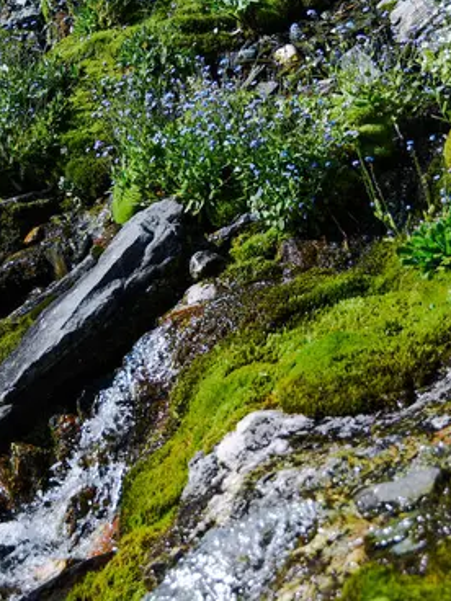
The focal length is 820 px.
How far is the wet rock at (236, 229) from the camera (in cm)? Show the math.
Edge pixels: (209, 243), (256, 214)
True size ≈ 43.6 cm
Apparent size = √((256 − 209)² + (243 − 214)²) = 55 px
Distance from the camera = focal length × true size / apparent size = 820 × 43.6 / 55 = 650.0 cm
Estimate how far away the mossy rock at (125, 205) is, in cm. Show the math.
Edge pixels: (121, 186), (121, 225)
True size ≈ 33.4 cm
Apparent size = 225 − 186 = 39 px
Distance from the camera = focal length × true size / apparent size = 820 × 33.4 / 39 = 702.3 cm
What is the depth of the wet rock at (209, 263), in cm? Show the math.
Edge pixels: (188, 265), (224, 265)
True size ≈ 27.1 cm
Apparent size = 224 − 188 = 36 px
Distance from the camera = focal length × true size / apparent size = 820 × 27.1 / 36 = 617.3 cm
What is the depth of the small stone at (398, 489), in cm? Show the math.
Edge pixels: (358, 509), (441, 472)
True size ≈ 33.0 cm
Apparent size = √((441 − 358)² + (509 − 472)²) = 91 px
Distance from the camera = focal length × true size / apparent size = 820 × 33.0 / 91 = 297.4 cm
